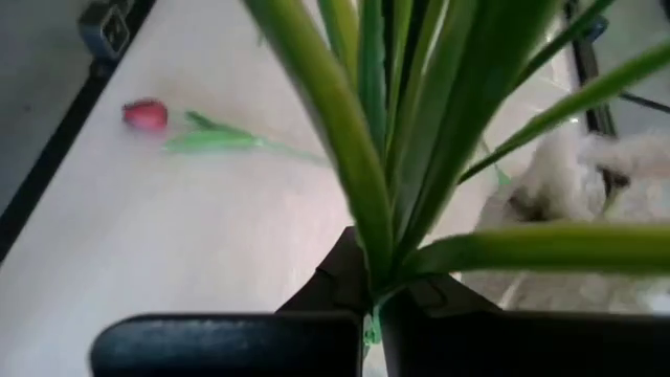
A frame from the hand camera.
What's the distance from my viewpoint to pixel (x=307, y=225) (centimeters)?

39.0 cm

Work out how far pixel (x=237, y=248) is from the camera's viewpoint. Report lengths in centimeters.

36.2 cm

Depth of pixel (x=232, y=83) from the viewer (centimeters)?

44.6 cm

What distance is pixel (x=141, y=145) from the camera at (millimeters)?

384 mm

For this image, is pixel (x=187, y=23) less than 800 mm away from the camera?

yes

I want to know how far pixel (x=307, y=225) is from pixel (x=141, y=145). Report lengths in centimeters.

21.0 cm

